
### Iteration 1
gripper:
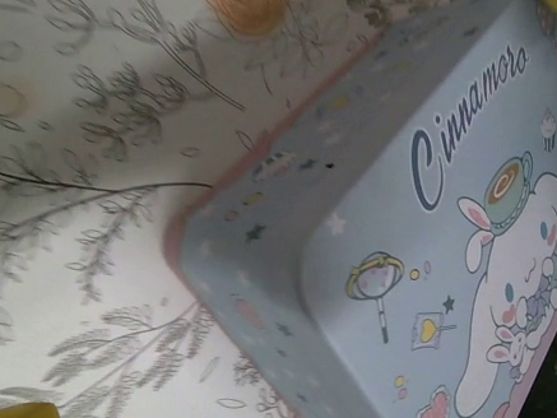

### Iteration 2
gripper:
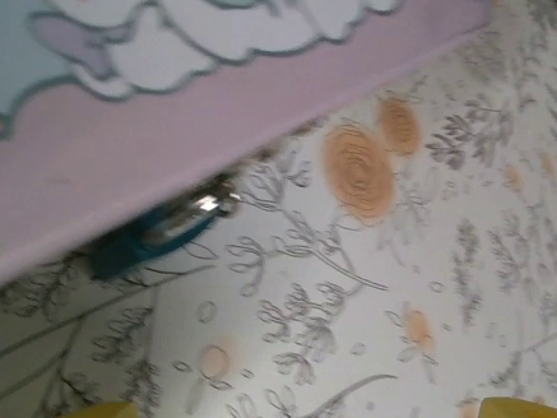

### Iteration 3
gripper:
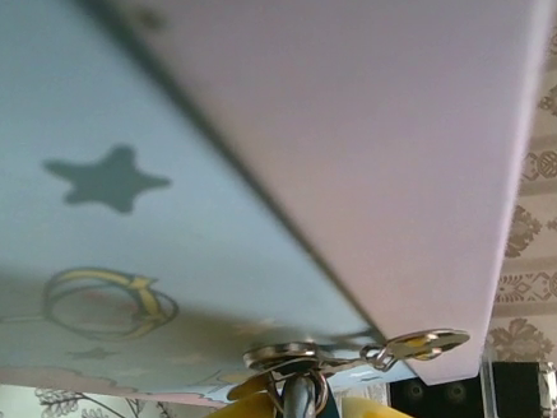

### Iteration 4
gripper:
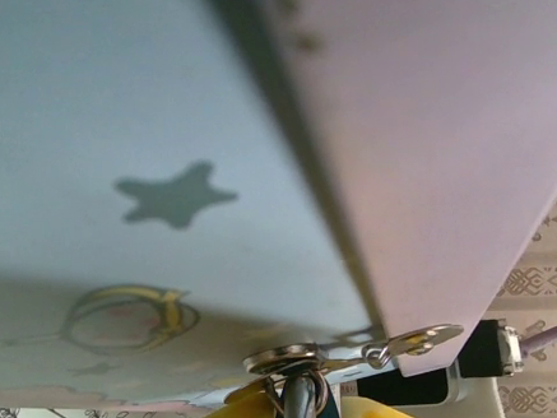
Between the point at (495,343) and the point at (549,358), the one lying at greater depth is the point at (549,358).
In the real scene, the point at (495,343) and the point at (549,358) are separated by 45.1 cm, point to point.
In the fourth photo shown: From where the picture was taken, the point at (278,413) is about 7.9 cm away.
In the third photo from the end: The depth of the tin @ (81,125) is 5.0 cm.
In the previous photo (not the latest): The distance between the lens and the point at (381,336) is 8.4 cm.
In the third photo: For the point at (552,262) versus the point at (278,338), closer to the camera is the point at (278,338).
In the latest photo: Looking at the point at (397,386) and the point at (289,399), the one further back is the point at (397,386).
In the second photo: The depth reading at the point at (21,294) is 11.0 cm.
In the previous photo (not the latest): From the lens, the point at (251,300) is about 6.5 cm away.
